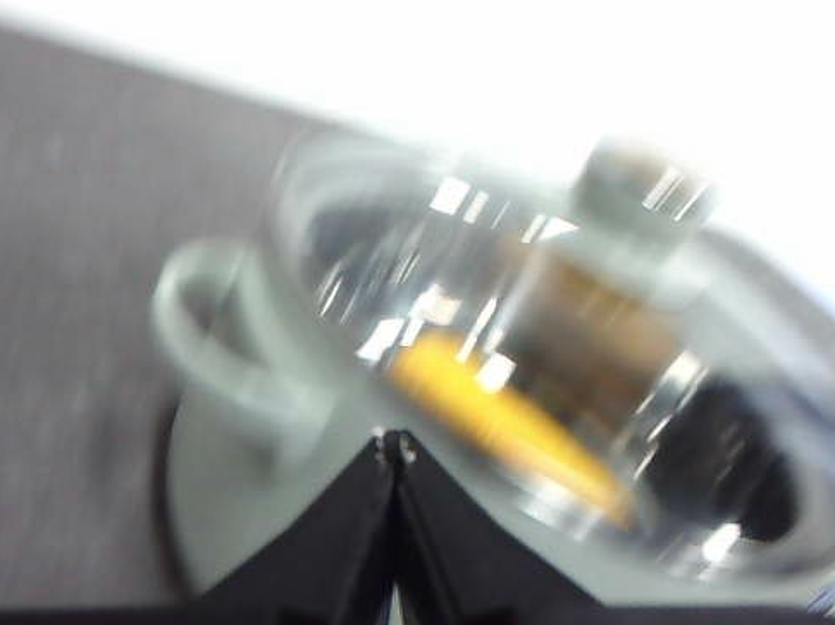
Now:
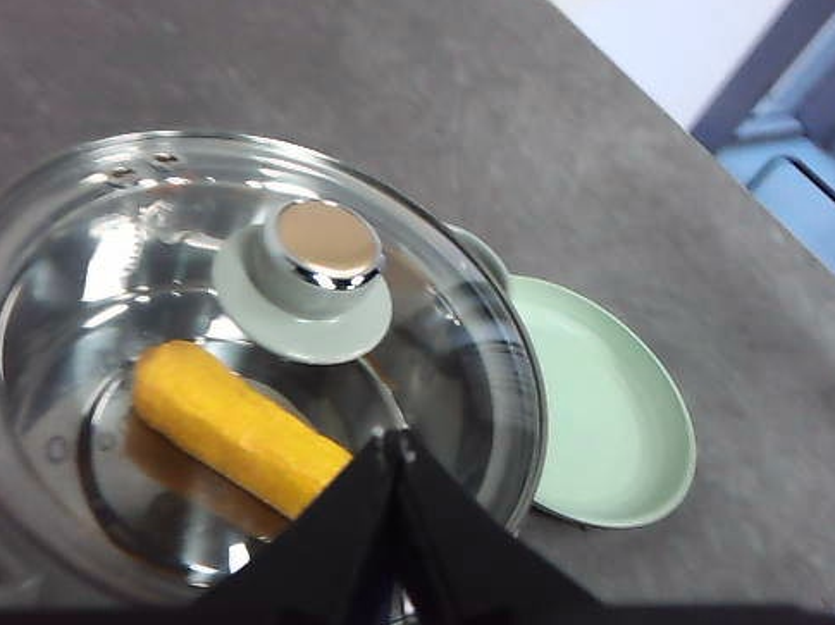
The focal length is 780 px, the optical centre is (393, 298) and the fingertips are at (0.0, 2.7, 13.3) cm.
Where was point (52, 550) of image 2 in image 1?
[340, 350]
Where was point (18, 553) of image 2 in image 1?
[304, 345]
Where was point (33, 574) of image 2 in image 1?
[313, 378]
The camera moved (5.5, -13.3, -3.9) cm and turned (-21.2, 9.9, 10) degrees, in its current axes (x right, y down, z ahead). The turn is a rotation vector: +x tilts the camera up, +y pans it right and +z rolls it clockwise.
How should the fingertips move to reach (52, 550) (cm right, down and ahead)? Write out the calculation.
Match in image 1: (340, 350)
Lens distortion: small
Corrected for the turn = (340, 350) rotated by (21.2, -9.9, -10) degrees = (179, 74)
Shift in y = 74 - 550 = -476 px
Pixels from centre = 74 - 298 = -224 px
Depth = (focal length * move down - pixels from centre * move ahead) / shift = (780 * (-13.3) - (-224) * (-3.9)) / (-476) = (-10374 - 873.6) / (-476) = -11247.6 / (-476) = 23.6 cm
Right of the camera = (x - centre x) * depth / focal length = (52 - 393) * 23.6 / 780 = -10.3 cm
Down from the camera = (y - centre y) * depth / focal length = (550 - 298) * 23.6 / 780 = 7.6 cm
From the fingertips = (right, down, depth) - fingertips = (-10.3, 7.6, 23.6) - (0.0, 2.7, 13.3) = (-10.3, 4.9, 10.3) cm
If I closed now, would that point be between the fingertips? no
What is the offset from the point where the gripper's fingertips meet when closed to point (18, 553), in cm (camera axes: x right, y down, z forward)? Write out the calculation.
Match in image 1: (304, 345)
Lens distortion: small
Corrected for the turn = (304, 345) rotated by (21.2, -9.9, -10) degrees = (139, 75)
Shift in y = 75 - 553 = -478 px
Pixels from centre = 75 - 298 = -223 px
Depth = (focal length * move down - pixels from centre * move ahead) / shift = (780 * (-13.3) - (-223) * (-3.9)) / (-478) = (-10374 - 869.7) / (-478) = -11243.7 / (-478) = 23.5 cm
Right of the camera = (x - centre x) * depth / focal length = (18 - 393) * 23.5 / 780 = -11.3 cm
Down from the camera = (y - centre y) * depth / focal length = (553 - 298) * 23.5 / 780 = 7.7 cm
From the fingertips = (right, down, depth) - fingertips = (-11.3, 7.7, 23.5) - (0.0, 2.7, 13.3) = (-11.3, 5.0, 10.2) cm
If I closed now, would that point be between the fingertips? no
